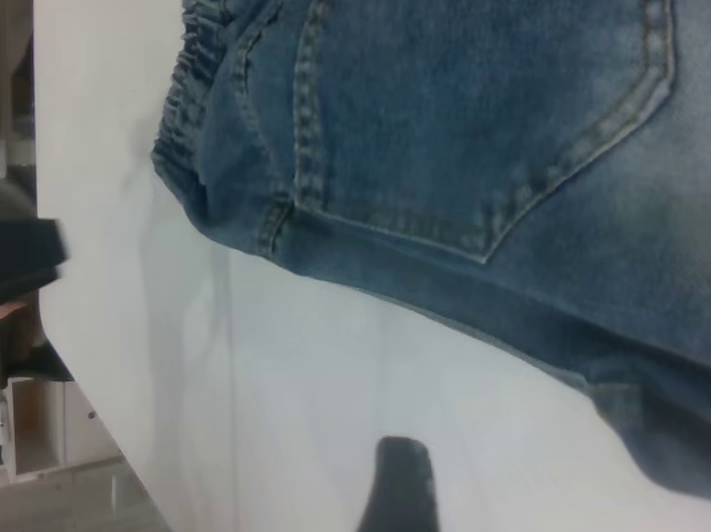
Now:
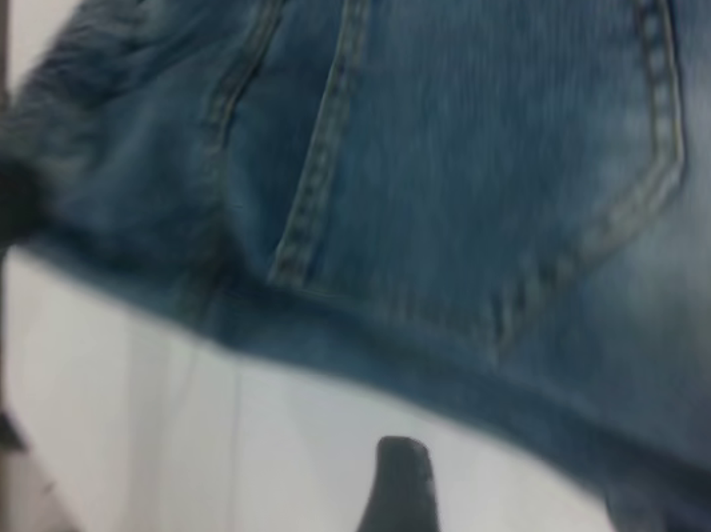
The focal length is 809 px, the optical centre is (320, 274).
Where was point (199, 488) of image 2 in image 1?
[219, 407]
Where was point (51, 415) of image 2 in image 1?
[83, 341]
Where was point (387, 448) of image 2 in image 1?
on the gripper
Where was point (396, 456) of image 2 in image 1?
on the gripper
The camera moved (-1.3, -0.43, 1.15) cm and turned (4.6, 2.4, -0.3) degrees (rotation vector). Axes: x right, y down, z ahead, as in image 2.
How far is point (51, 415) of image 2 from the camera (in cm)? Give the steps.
Match in image 1: (83, 341)
Lens distortion: small
With the camera's turn undone = (83, 341) rotated by (-4.6, -2.4, 0.3) degrees = (43, 407)
Shift in x = 43 − 51 = -8 px, too small to triangulate
Estimated depth ≈ 72.8 cm
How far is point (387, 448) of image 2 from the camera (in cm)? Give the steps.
Match in image 1: it moves with the camera, so can't triangulate
Estimated depth ≈ 11.9 cm
